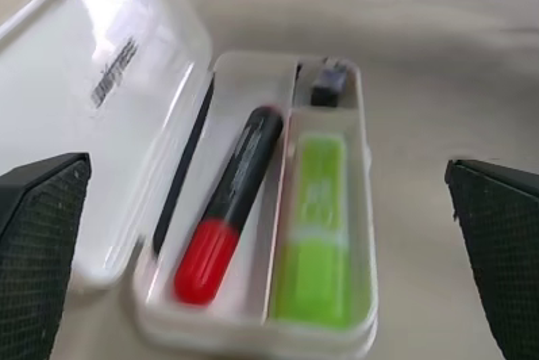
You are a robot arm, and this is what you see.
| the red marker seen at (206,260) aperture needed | 1.7 centimeters |
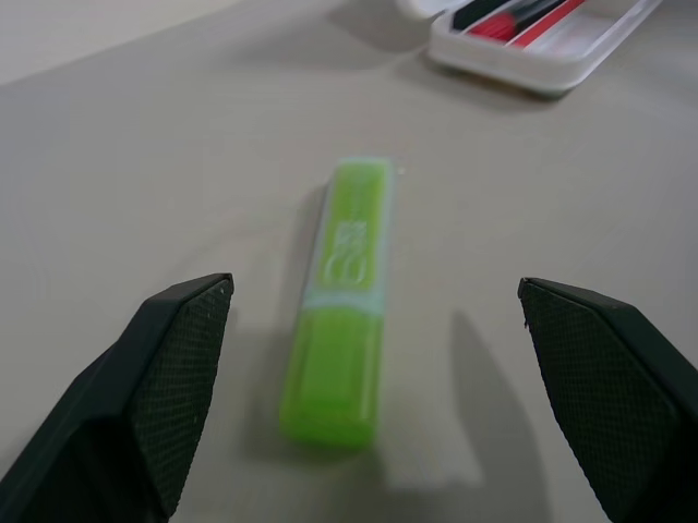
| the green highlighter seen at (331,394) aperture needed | 2.2 centimeters |
